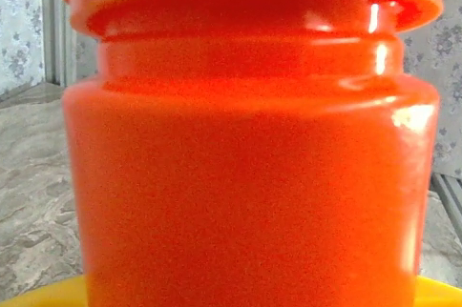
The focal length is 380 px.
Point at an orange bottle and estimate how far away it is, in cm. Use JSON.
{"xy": [251, 130], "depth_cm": 4.5}
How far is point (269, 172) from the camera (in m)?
0.046
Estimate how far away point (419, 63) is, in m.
0.609
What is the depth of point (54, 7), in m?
0.651
